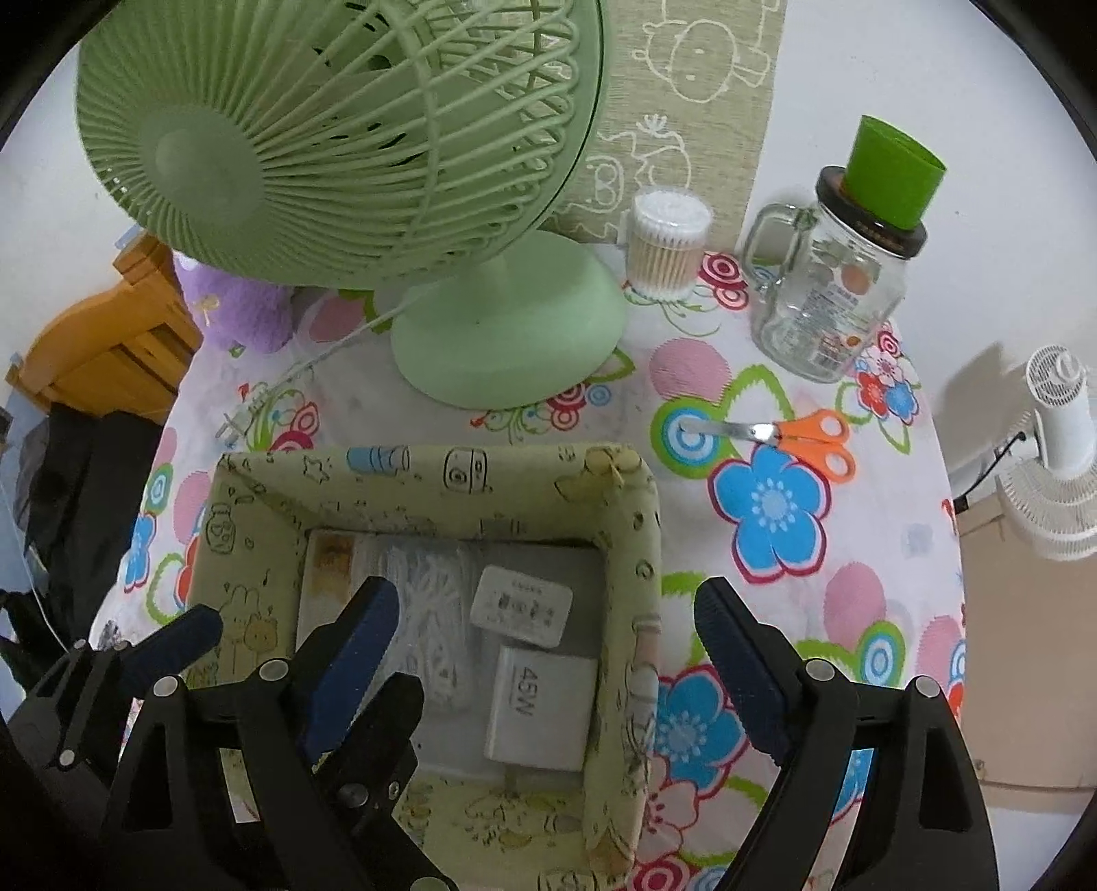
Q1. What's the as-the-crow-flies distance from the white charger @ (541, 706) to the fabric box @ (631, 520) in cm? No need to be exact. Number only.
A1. 10

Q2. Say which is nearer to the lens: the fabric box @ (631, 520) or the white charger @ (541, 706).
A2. fabric box

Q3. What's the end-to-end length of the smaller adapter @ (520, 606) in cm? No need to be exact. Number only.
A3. 4

